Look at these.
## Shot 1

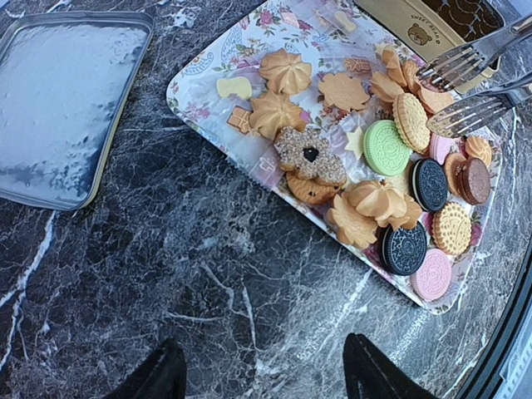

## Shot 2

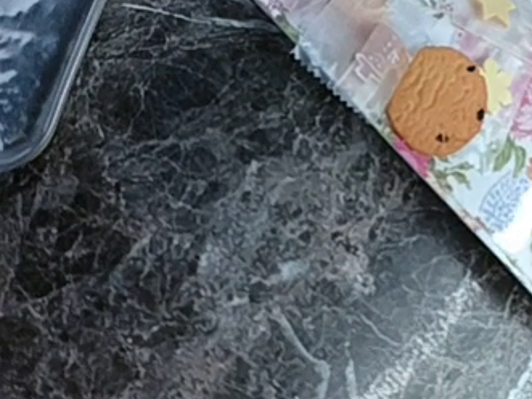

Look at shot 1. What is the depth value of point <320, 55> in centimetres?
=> 23.2 cm
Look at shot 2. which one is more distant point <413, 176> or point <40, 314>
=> point <413, 176>
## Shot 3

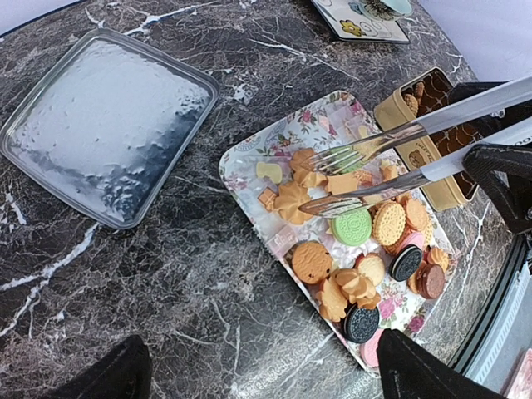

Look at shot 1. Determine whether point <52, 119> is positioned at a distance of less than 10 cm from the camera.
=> no
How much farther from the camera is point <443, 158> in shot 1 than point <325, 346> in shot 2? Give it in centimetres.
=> 3.4 cm
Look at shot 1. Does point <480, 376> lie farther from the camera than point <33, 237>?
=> yes
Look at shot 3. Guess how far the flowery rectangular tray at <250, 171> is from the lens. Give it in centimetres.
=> 27.8 cm
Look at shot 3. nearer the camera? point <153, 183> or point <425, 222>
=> point <153, 183>
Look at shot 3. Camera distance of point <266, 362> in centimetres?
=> 23.8 cm
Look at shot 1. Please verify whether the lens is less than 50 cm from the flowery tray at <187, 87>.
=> yes
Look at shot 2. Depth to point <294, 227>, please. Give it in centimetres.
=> 19.1 cm
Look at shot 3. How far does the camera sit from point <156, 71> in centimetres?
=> 27.8 cm
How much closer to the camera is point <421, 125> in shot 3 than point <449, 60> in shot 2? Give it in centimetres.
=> 5.0 cm
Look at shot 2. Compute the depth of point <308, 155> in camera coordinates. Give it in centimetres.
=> 19.4 cm
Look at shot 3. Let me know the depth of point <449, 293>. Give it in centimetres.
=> 33.2 cm
